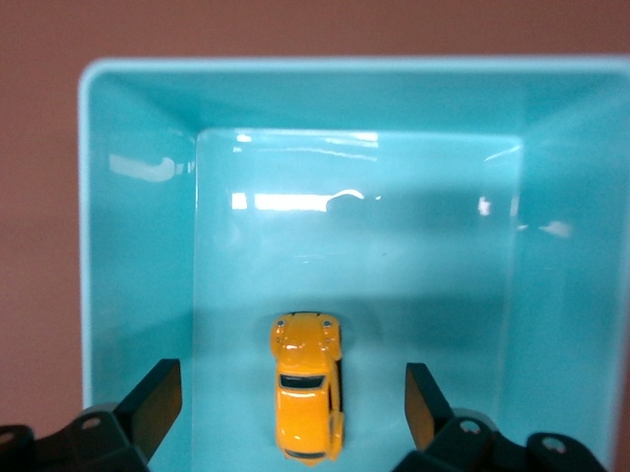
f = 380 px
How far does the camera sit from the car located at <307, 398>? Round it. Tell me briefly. 0.23 meters, roughly.
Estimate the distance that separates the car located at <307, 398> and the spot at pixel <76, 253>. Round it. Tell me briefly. It's about 0.20 meters.
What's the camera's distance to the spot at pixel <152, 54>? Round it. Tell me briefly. Depth: 0.27 meters.
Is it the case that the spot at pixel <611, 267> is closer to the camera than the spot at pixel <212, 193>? Yes
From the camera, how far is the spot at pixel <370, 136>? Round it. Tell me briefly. Close to 0.25 meters.
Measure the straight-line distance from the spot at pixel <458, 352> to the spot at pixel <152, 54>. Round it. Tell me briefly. Around 0.30 meters, point to point.
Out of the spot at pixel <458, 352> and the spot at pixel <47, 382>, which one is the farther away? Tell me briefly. The spot at pixel <47, 382>, by depth.
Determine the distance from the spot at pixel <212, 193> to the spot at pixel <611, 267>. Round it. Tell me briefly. 0.23 meters or so.
